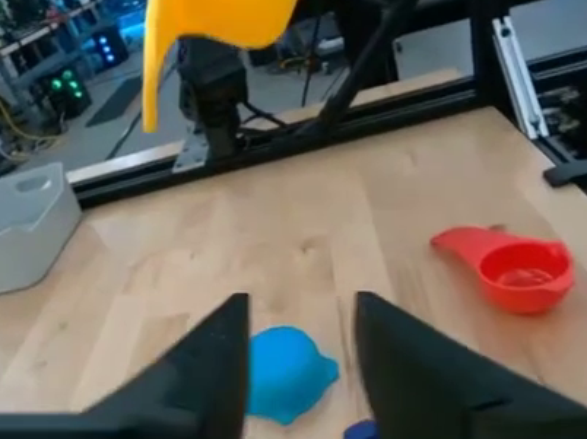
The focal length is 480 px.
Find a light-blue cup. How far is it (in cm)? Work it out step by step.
Location: (294, 372)
Opposite edges: (291, 422), (295, 329)
Apparent span = √((295 − 291)² + (422 − 329)²) = 93 px
Real span ≈ 6.4 cm
Distance = focal length × real span ÷ apparent span = 480 × 6.4 ÷ 93 = 33.0 cm
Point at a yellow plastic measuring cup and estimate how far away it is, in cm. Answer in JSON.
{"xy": [225, 5], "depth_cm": 18.8}
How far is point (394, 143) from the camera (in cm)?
60.1
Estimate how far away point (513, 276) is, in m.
0.348
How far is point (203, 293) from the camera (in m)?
0.467
